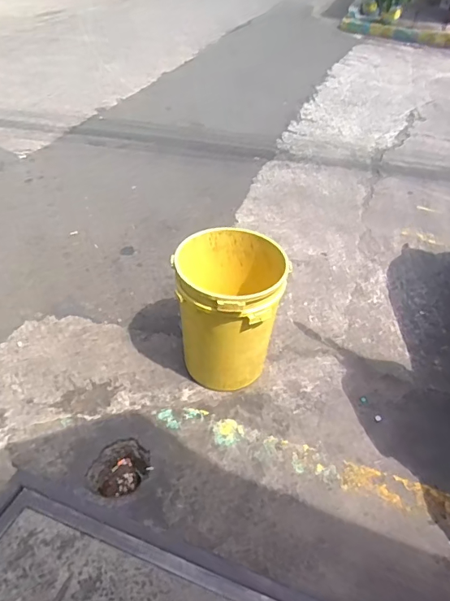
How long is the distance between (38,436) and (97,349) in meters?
0.462

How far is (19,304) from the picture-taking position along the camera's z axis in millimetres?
2281

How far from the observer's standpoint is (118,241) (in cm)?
265.6

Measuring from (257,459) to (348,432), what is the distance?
40.1cm

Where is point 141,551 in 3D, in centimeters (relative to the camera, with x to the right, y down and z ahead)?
(-27.2, 81.9, 148.4)

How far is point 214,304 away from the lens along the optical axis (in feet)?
5.300

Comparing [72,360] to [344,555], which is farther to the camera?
[72,360]

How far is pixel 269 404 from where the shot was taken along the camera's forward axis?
1.944m

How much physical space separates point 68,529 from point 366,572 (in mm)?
988

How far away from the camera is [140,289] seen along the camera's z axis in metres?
2.393

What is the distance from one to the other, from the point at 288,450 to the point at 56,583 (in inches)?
35.28

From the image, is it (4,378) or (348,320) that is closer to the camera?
(4,378)

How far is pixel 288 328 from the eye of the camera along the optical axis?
7.386 ft

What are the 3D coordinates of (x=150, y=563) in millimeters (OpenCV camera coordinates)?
(-239, 845, 1459)

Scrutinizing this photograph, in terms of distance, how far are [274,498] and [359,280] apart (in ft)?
4.393

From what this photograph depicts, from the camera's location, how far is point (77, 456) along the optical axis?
5.712 ft

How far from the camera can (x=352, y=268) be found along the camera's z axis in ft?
8.517

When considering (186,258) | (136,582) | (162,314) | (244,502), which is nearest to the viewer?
(136,582)

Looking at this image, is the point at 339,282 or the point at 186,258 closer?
the point at 186,258

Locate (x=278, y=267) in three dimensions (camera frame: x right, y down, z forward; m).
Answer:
(0.221, -0.135, 1.886)

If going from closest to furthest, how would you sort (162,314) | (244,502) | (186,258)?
(244,502)
(186,258)
(162,314)

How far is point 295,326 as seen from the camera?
7.415ft

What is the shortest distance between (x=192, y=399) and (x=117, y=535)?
60.0cm
